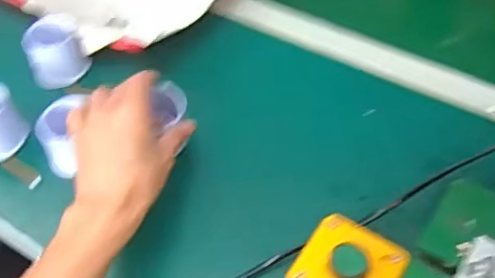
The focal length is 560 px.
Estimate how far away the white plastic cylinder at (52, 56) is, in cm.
60.2
